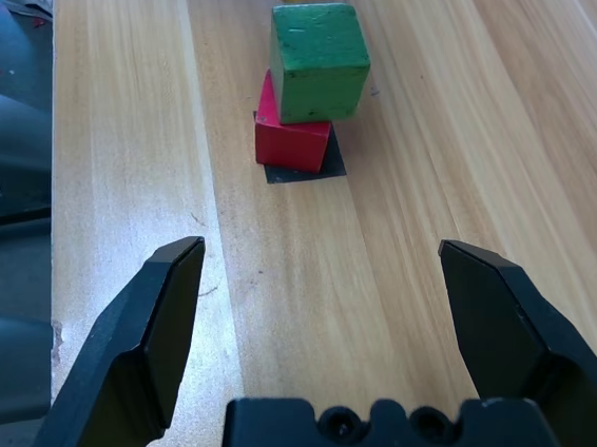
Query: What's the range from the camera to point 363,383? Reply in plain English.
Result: Point 363,383 is at a depth of 211 millimetres.
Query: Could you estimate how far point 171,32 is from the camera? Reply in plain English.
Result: Looking through the camera, point 171,32 is about 296 millimetres away.
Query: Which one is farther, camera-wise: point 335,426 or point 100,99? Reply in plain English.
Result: Of the two, point 335,426 and point 100,99, the farther is point 100,99.
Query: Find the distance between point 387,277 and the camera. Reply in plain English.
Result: The distance from the camera to point 387,277 is 236 millimetres.
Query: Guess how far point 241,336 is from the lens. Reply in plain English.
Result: From the viewpoint of this photo, point 241,336 is 215 millimetres away.
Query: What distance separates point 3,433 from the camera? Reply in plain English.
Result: The distance from the camera to point 3,433 is 848 millimetres.
